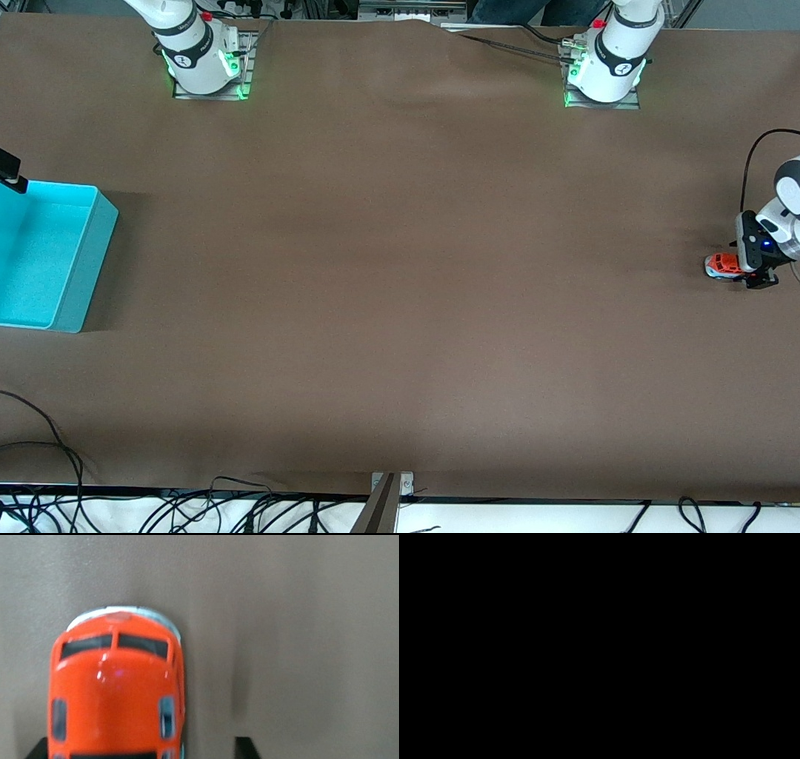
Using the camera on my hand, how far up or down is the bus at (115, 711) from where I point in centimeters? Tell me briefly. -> Approximately 3.8 centimetres up.
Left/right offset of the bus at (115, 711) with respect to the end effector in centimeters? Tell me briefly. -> That's 0.6 centimetres to the left.
